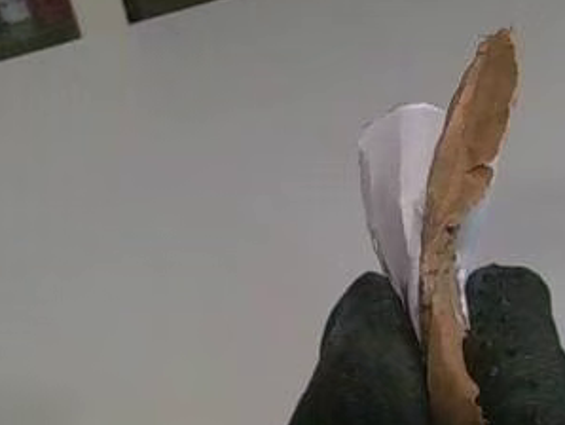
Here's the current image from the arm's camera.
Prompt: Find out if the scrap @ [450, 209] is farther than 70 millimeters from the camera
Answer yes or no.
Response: yes

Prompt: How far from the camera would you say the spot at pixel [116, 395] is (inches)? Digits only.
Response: 9.9

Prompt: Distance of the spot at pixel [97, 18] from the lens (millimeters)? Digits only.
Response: 1006

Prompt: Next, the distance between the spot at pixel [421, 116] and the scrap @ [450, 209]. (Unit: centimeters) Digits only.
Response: 3.3

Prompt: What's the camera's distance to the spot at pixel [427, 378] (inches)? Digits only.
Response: 2.8

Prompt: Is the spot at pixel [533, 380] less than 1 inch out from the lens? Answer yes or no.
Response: no

